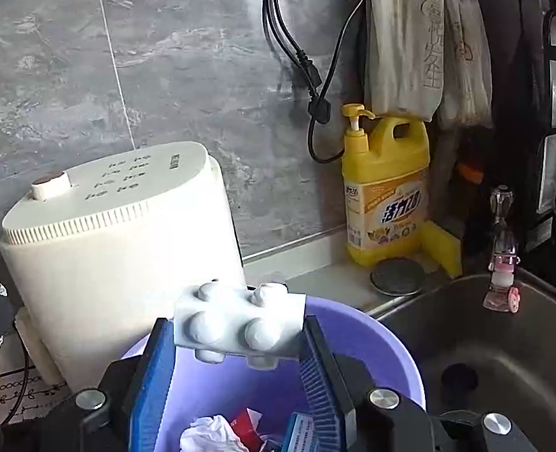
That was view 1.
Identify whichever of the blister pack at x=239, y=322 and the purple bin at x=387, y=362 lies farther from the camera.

purple bin

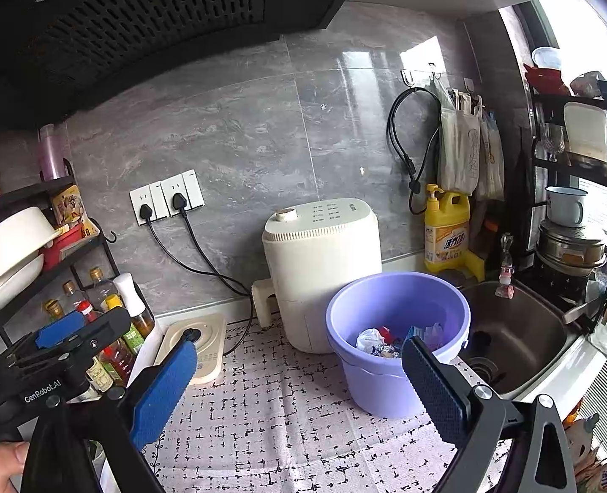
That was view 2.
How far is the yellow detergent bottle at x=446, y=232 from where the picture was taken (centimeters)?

60.4

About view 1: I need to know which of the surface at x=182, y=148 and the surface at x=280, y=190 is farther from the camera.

surface at x=280, y=190

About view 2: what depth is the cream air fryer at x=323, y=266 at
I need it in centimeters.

40.2

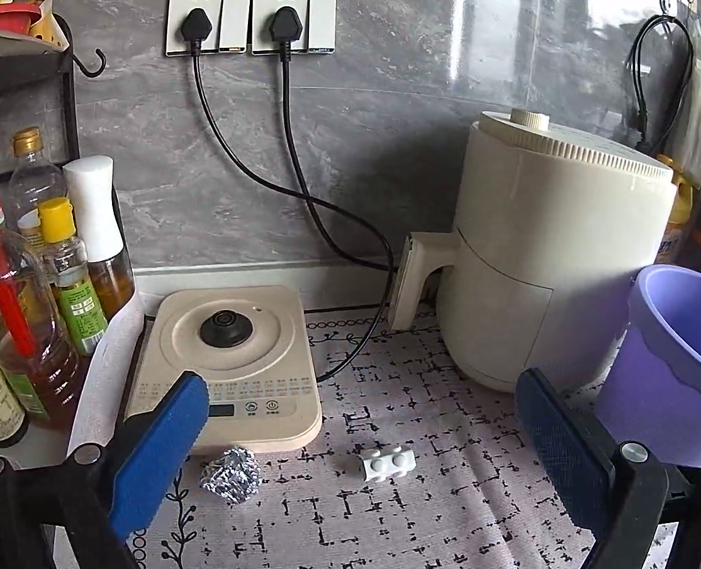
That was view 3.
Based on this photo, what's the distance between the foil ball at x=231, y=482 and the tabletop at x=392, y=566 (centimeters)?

13.1

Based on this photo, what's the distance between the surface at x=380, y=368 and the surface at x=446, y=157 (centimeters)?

26.4

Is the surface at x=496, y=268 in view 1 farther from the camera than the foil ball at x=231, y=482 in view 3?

yes

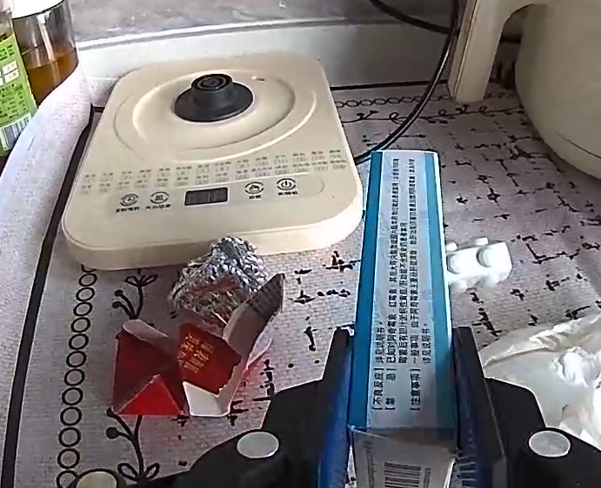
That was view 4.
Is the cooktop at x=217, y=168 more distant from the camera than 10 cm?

yes

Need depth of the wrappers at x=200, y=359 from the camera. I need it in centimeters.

21.8

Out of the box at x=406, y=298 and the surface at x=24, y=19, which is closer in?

box at x=406, y=298

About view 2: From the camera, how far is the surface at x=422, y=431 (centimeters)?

27.8

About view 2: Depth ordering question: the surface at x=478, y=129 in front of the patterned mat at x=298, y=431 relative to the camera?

no

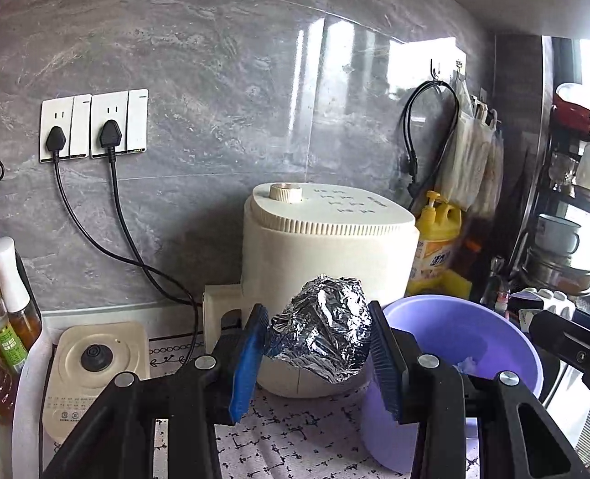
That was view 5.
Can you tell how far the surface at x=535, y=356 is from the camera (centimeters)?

19.6

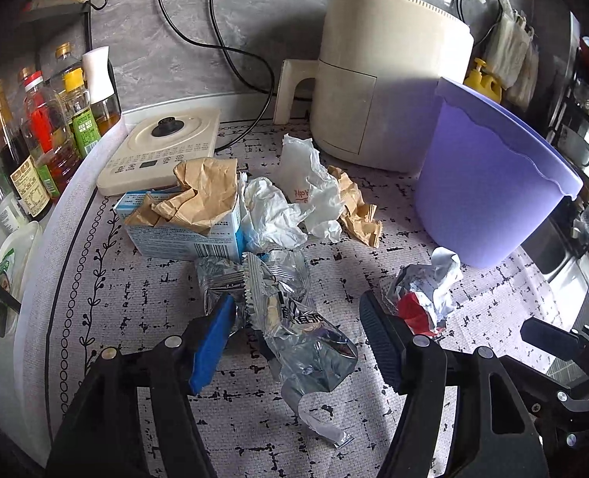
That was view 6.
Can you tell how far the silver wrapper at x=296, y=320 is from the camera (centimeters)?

11.1

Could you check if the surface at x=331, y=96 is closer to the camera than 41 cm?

yes

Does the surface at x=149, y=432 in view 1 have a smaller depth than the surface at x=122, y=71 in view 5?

yes

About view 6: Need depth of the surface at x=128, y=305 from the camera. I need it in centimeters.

16.4

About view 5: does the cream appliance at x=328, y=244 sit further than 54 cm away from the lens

no

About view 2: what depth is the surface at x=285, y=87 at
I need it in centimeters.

50.6

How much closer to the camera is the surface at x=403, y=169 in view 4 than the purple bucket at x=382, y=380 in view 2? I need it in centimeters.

9.5

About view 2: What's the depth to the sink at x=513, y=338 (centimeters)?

50.5

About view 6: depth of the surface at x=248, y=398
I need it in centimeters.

13.3

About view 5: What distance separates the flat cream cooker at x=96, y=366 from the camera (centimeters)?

29.7

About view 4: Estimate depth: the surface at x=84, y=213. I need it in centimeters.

28.5

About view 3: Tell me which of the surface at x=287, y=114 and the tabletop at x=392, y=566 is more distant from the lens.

surface at x=287, y=114

